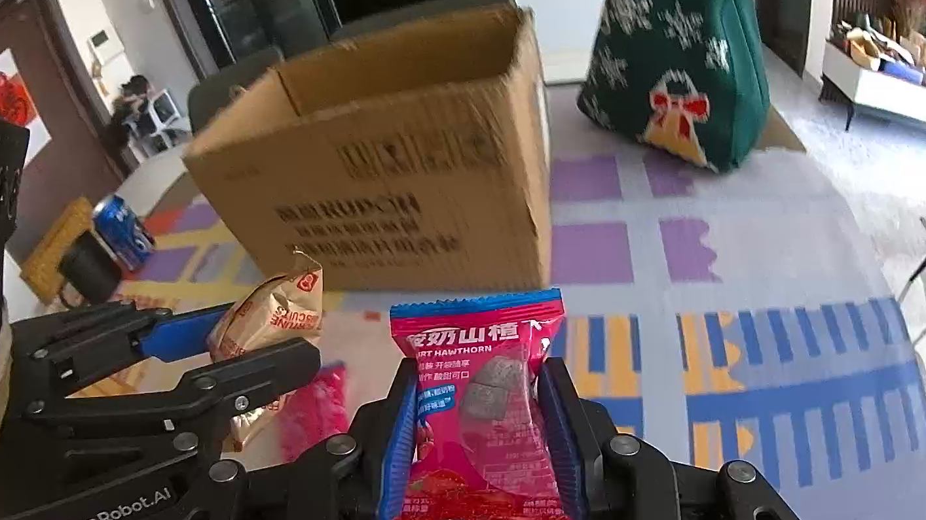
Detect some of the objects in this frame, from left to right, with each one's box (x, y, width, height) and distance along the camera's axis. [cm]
brown cardboard box: [185, 5, 366, 285], 19.3 cm
gray chair: [188, 46, 95, 89], 81.9 cm

